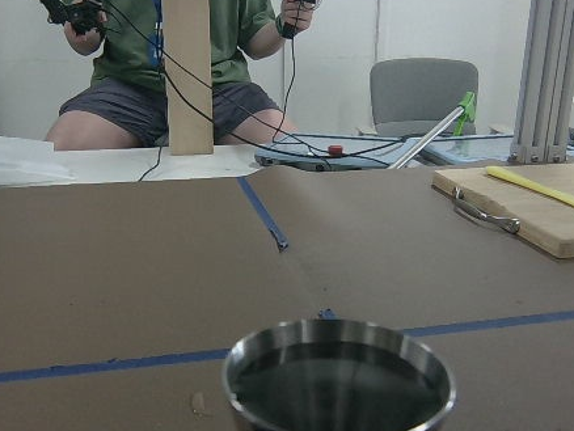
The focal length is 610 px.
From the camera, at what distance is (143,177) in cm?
113.5

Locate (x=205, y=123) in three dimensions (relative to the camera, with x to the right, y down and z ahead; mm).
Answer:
(-176, -197, 1306)

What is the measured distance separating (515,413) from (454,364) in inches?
1.87

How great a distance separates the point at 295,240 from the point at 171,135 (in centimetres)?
83.3

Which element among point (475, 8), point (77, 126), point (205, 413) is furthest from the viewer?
point (475, 8)

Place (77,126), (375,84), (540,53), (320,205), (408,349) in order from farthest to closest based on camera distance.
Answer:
(375,84), (77,126), (540,53), (320,205), (408,349)

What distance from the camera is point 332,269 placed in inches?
18.64

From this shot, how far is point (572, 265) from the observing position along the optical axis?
1.593ft

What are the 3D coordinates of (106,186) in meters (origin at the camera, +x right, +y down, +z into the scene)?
(-0.204, -0.033, 0.687)

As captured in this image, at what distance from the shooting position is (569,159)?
32.04 inches

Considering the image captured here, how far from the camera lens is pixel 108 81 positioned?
63.58 inches

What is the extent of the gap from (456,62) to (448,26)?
410mm

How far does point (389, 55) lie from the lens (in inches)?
107.60

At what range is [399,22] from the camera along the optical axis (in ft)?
8.85

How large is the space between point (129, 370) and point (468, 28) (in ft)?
9.12

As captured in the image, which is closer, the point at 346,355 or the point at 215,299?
the point at 346,355

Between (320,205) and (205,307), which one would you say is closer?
(205,307)

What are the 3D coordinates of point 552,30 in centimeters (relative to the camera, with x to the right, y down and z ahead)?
(32.2, -22.4, 74.3)

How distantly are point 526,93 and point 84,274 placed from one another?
58.3 centimetres

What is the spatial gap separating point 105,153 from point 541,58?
918 mm

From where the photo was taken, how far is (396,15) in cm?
268.5

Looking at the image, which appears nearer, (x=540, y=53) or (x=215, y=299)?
(x=215, y=299)

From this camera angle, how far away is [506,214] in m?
0.57
